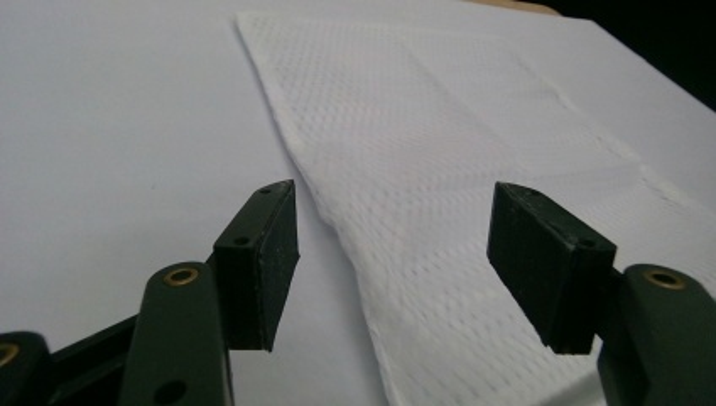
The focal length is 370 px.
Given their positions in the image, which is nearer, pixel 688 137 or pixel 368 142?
pixel 368 142

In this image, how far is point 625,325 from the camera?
6.4 centimetres

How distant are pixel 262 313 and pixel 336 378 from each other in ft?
0.245

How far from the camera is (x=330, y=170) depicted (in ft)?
0.657

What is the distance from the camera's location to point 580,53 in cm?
45.1

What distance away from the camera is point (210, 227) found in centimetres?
16.0

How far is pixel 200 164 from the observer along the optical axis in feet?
0.588

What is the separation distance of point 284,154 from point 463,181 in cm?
10.8

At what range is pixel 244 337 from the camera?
0.077 m

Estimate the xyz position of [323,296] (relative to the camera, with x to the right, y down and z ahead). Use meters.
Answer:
(-0.014, 0.040, 0.155)

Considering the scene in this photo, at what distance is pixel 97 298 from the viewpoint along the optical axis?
5.15 inches

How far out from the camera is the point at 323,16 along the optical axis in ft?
1.041

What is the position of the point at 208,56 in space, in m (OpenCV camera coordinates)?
(-0.096, -0.094, 0.236)

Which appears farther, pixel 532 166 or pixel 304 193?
pixel 532 166

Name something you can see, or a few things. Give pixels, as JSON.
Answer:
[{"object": "mesh bag", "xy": [438, 170]}]

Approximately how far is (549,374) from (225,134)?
19.3 cm

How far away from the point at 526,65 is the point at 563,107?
7.0 centimetres

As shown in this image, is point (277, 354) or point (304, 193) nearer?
point (277, 354)
